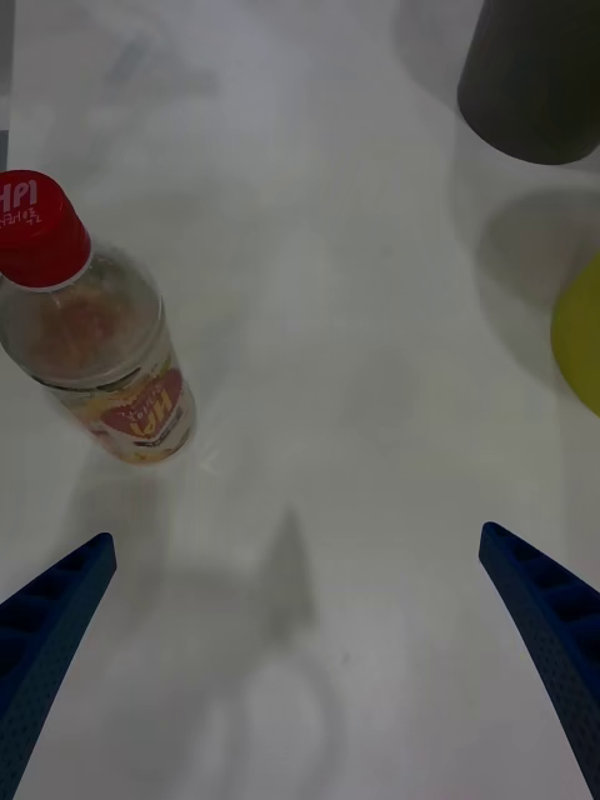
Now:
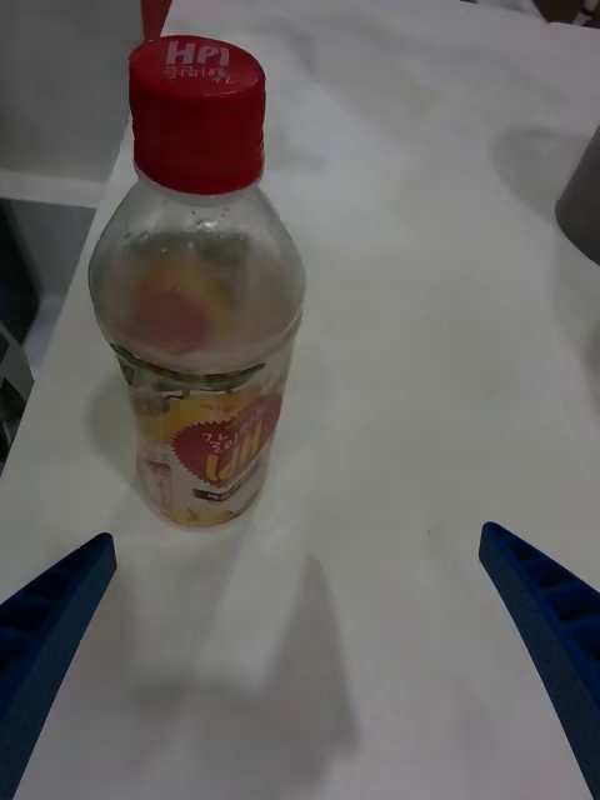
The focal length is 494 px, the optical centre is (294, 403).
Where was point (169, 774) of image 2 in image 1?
[158, 629]
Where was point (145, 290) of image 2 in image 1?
[36, 344]
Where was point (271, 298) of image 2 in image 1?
[128, 326]
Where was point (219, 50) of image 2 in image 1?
[29, 185]
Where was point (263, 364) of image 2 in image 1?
[139, 368]
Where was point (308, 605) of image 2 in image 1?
[242, 505]
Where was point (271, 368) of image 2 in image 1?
[152, 361]
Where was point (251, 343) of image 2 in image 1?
[123, 359]
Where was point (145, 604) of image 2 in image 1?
[121, 525]
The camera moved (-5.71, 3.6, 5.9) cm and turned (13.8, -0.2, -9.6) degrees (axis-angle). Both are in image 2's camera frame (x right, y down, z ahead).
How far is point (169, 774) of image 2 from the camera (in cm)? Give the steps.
In image 1: (158, 629)
Lens distortion: too large to triangulate
Depth ≈ 19.4 cm
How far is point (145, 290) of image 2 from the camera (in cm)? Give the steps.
In image 1: (36, 344)
Lens distortion: small
Without the rotation = (36, 344) rotated by (-13.8, 0.2, 9.6) degrees = (44, 421)
Parallax in y = 421 − 290 = 131 px
Pixels from centre = 421 − 403 = 18 px
Depth = (focal length × move down − pixels from centre × move ahead) / parallax = (494 × 3.6 − 18 × 5.9) / 131 = (1778.4 − 106.2) / 131 = 1672.2 / 131 = 12.8 cm
